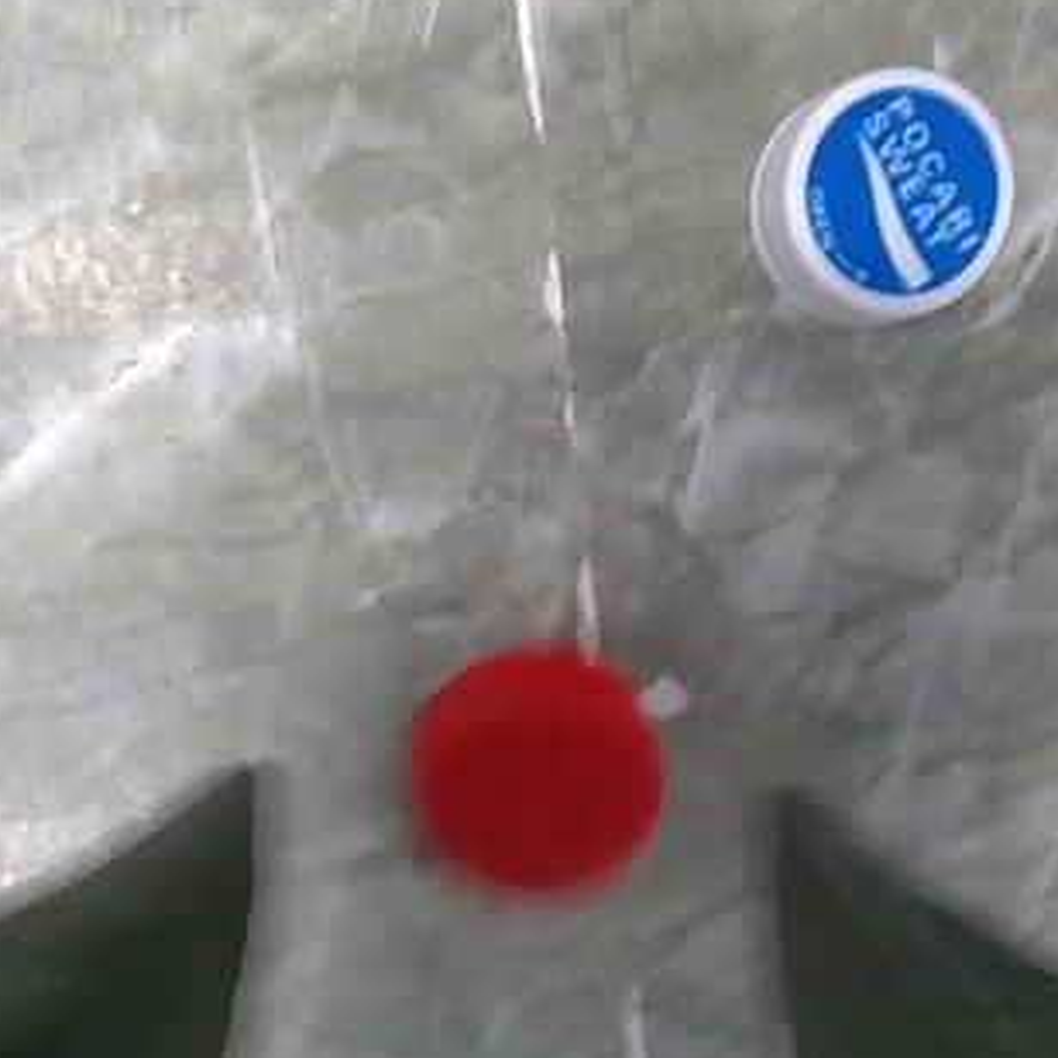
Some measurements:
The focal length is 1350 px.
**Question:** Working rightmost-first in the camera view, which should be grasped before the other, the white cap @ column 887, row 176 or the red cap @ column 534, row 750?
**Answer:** the white cap

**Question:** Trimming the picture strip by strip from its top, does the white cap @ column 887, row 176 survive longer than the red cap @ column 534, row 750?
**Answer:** no

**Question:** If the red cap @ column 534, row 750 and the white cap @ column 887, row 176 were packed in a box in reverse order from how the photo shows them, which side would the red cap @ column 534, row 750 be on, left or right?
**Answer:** right

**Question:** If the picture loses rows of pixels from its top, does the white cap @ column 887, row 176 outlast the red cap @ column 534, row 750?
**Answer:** no

